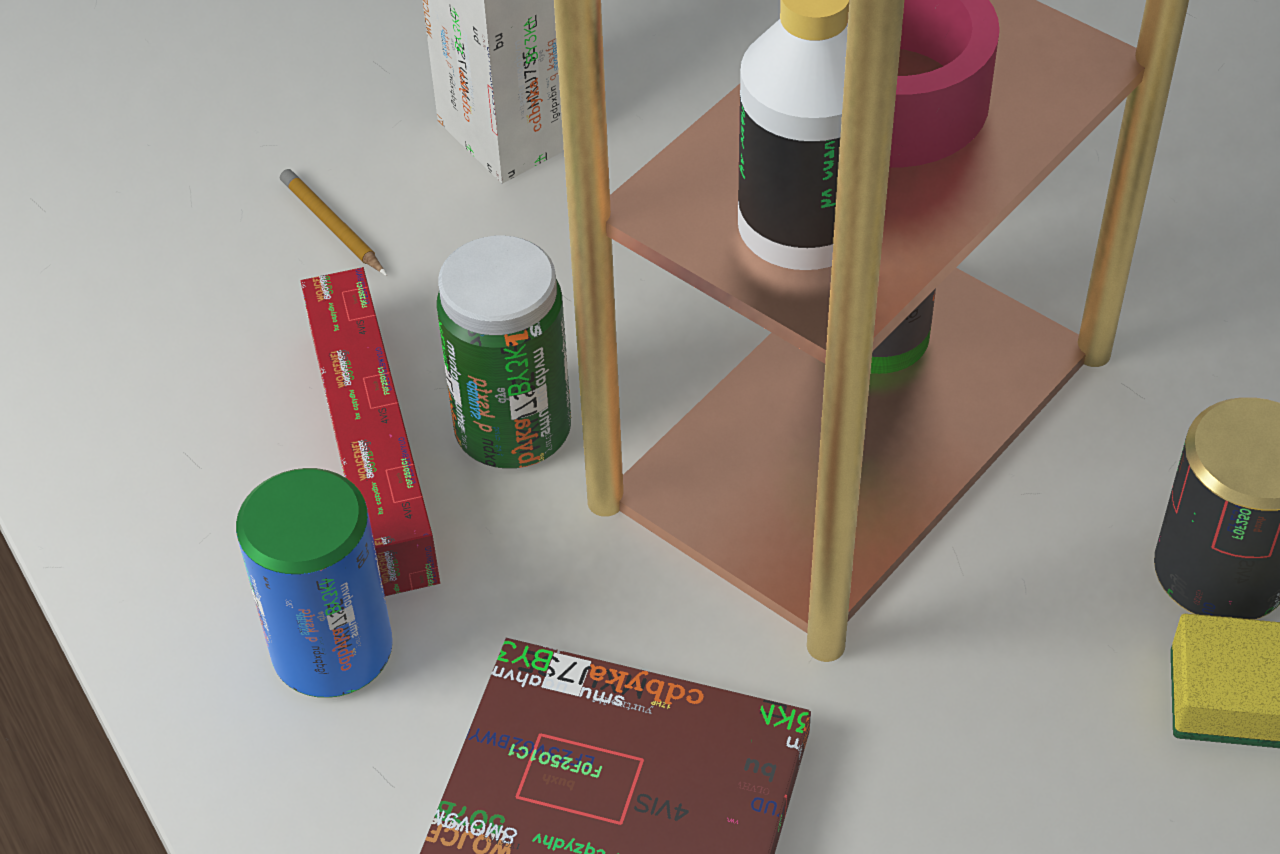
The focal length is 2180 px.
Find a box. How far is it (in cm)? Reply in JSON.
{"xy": [370, 426], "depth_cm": 122.3}
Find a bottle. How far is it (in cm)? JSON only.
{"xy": [792, 134], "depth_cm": 97.1}
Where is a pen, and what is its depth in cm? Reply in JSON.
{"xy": [331, 220], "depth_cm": 137.9}
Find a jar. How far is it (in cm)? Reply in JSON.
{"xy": [504, 351], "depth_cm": 117.5}
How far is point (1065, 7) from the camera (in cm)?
150.8
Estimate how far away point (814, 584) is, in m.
1.13
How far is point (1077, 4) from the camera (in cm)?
151.0
